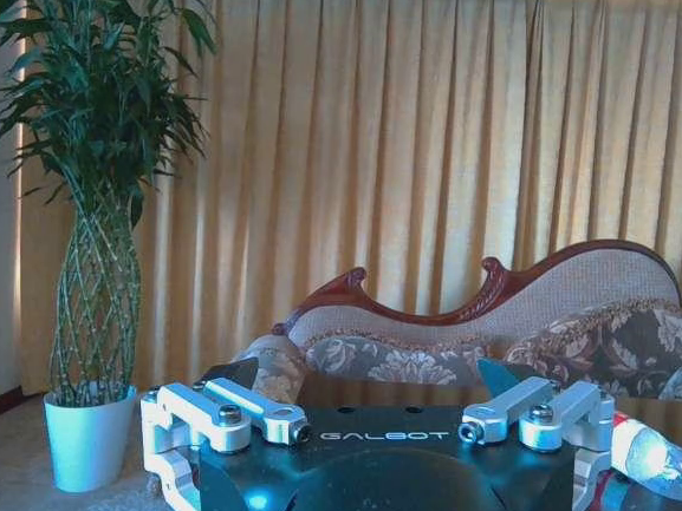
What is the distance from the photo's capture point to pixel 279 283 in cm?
250.8

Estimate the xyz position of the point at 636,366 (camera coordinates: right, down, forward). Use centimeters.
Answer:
(105.0, 39.5, 162.8)

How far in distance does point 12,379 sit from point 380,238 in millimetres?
2105

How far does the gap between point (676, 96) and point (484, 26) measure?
3.576 feet

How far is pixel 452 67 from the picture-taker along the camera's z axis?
2418 mm

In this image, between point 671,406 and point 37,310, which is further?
point 37,310

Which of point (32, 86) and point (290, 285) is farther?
point (290, 285)

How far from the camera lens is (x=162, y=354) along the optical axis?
2512mm

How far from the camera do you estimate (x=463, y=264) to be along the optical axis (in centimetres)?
246.3

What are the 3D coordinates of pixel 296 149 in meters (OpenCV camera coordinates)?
(-0.234, -0.560, 2.459)

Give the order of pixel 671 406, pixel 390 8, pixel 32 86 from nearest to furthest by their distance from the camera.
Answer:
pixel 671 406 < pixel 32 86 < pixel 390 8

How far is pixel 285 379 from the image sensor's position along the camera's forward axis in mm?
1469

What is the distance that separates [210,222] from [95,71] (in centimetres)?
97.2

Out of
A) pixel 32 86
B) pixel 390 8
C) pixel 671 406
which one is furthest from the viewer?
pixel 390 8

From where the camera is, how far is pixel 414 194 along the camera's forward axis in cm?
245.3

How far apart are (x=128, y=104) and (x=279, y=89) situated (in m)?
0.89

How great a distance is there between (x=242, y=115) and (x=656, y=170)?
2.21 meters

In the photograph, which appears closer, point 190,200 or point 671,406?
point 671,406

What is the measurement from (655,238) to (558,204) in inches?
21.59

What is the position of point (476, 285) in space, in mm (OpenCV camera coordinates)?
(721, 156, 2456)

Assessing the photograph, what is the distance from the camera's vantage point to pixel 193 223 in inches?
97.85

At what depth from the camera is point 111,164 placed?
5.758 ft

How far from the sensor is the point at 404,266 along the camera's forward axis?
2473 mm
